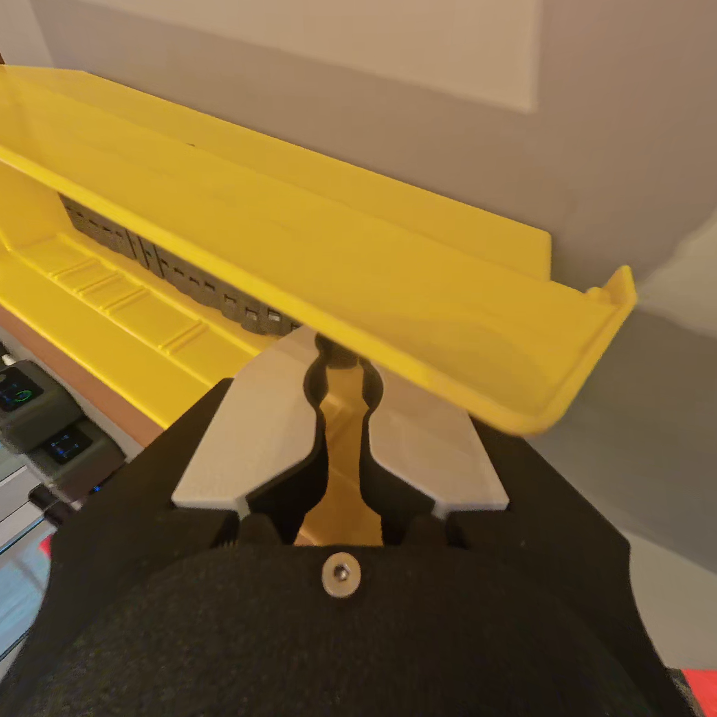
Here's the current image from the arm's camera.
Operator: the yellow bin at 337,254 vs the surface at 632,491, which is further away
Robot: The surface at 632,491.
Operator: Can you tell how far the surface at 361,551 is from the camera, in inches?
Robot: About 2.1 inches.
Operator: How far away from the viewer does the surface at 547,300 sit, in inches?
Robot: About 2.9 inches.
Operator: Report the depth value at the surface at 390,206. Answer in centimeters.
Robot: About 10.6 centimeters.
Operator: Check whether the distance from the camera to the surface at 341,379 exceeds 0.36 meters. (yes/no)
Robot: No.
